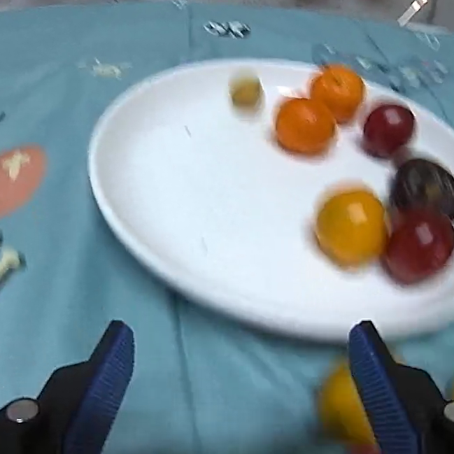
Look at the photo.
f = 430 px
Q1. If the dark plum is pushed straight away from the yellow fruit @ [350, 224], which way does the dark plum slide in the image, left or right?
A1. Right.

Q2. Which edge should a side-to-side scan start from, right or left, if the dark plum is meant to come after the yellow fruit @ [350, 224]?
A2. Left.

